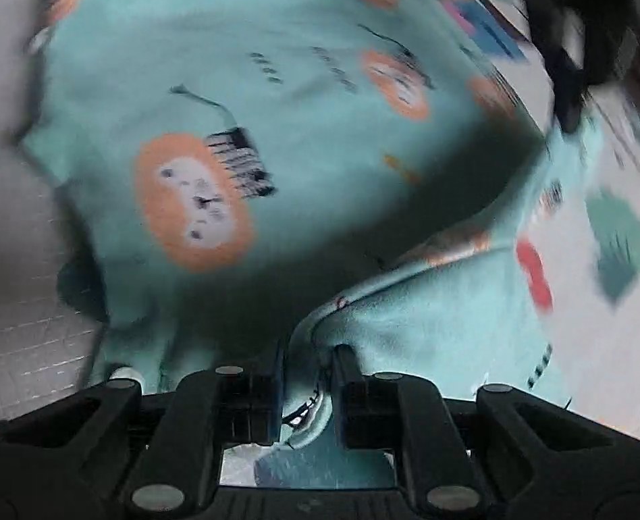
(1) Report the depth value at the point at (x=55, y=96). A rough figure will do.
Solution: 7 in
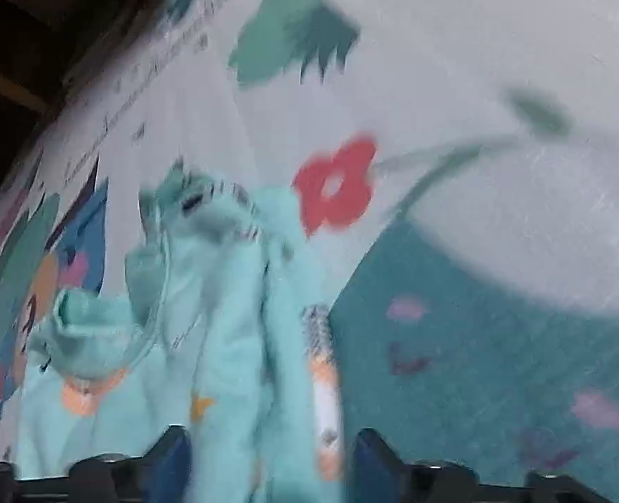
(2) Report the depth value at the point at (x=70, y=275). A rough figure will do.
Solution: 18 in
